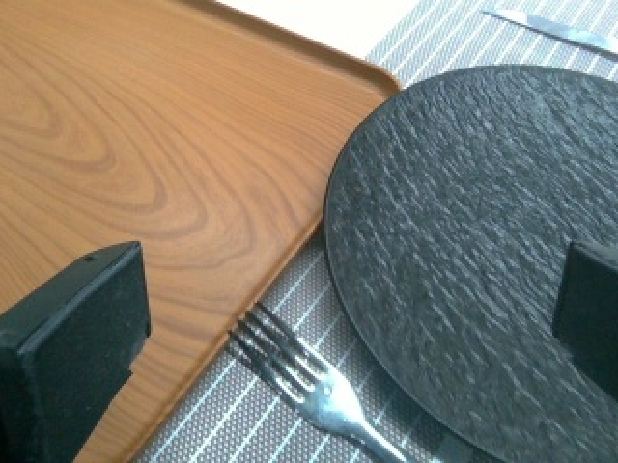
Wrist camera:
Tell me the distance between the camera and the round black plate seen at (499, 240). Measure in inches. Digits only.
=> 7.6
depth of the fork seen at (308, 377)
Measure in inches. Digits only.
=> 7.0
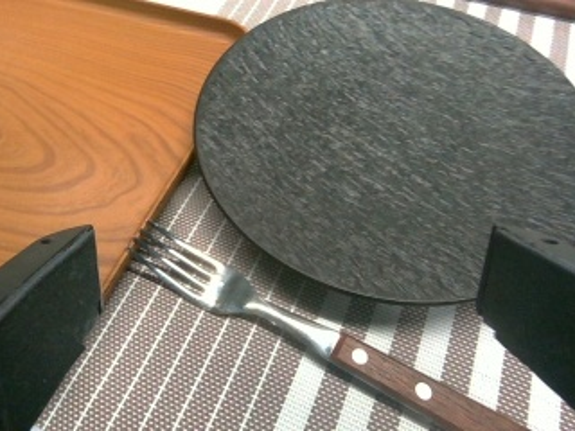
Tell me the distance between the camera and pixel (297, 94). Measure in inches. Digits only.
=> 9.1
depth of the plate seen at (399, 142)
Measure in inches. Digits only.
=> 8.6
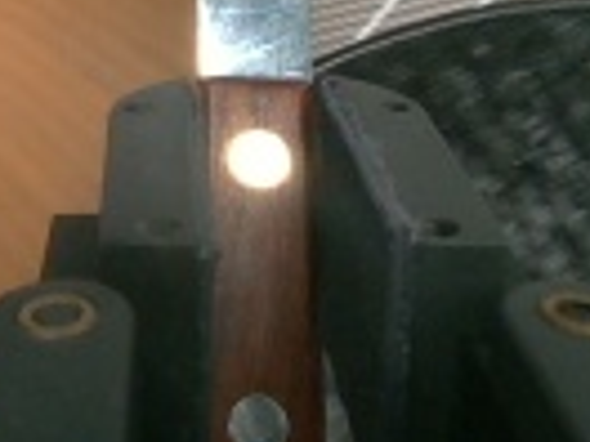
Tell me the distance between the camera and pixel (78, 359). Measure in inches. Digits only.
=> 2.6
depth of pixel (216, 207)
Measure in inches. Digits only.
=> 3.7
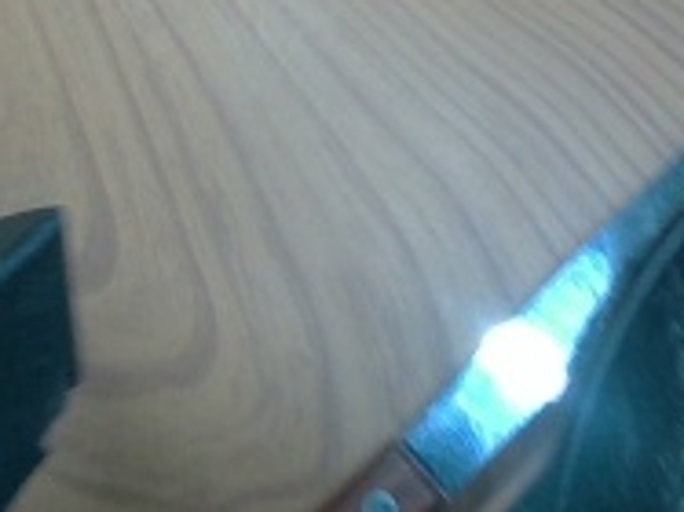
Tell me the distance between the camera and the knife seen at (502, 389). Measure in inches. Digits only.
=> 5.7
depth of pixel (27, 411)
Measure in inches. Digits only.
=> 3.2
